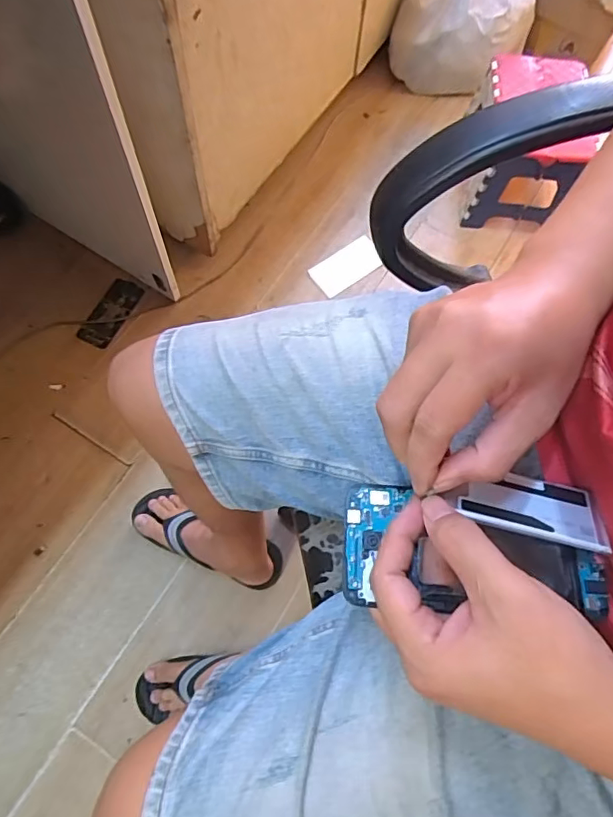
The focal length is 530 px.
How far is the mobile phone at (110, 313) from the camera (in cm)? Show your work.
Edge pixels: (133, 281), (88, 344)
Real size across the view: about 16.1 cm
Apparent size = sqrt((133 - 88)^2 + (344 - 281)^2) = 77 px
Distance from the camera = focal length * real size / apparent size = 530 * 16.1 / 77 = 110.8 cm
